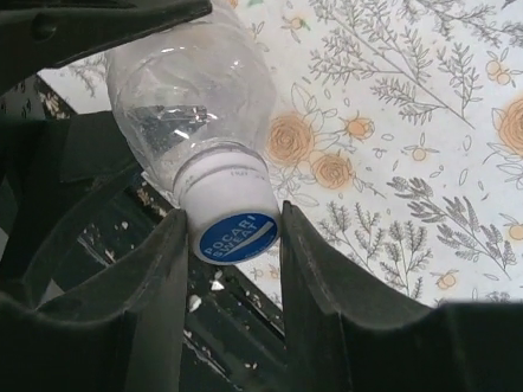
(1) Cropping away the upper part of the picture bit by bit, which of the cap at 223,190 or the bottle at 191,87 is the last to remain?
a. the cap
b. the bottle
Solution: a.
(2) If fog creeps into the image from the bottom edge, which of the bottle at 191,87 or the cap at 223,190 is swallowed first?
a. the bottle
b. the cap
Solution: b.
